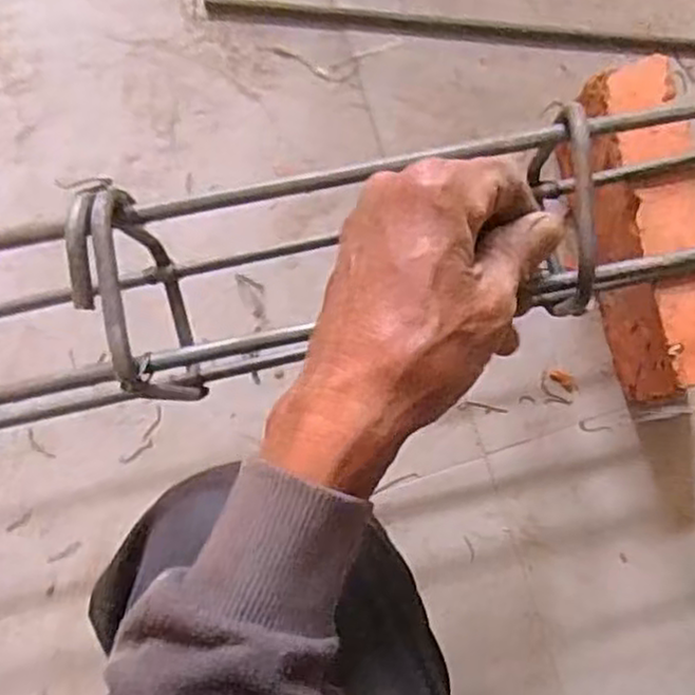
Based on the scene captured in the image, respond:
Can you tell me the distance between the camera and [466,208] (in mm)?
280

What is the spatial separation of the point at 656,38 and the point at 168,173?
13.74 inches

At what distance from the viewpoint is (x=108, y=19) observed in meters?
0.58

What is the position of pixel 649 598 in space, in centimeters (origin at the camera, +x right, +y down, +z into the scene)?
(21.5, 17.8, 50.0)

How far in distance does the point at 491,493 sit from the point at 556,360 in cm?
10.4

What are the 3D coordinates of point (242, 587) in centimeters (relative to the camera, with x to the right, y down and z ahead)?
(-3.4, 8.0, 25.3)

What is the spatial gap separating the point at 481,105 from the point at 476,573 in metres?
0.32

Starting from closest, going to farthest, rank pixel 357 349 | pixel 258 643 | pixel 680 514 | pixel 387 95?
pixel 258 643
pixel 357 349
pixel 680 514
pixel 387 95

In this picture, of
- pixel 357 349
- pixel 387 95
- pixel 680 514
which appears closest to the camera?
pixel 357 349

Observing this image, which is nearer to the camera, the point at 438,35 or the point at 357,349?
the point at 357,349

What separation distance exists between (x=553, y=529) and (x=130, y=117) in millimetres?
396

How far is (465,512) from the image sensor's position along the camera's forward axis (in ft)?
1.70

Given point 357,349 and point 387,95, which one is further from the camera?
point 387,95

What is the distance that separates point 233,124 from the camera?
0.56 m

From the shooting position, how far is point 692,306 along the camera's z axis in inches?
16.98

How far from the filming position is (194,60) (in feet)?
1.88

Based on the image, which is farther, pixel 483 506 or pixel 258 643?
pixel 483 506

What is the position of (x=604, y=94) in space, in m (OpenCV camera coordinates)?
(0.149, -0.141, 0.449)

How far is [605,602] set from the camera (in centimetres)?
50.4

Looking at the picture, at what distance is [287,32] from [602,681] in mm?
498

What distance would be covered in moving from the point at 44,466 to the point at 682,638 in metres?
0.45

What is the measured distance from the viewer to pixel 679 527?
50.2 cm

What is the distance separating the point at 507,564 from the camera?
0.51 m
